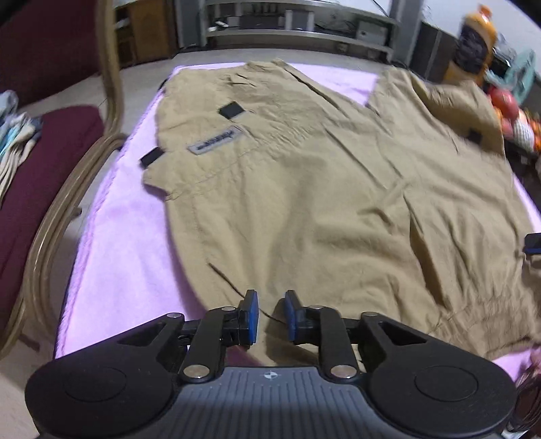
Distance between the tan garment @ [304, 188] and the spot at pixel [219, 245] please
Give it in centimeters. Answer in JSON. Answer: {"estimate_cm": 8.5}
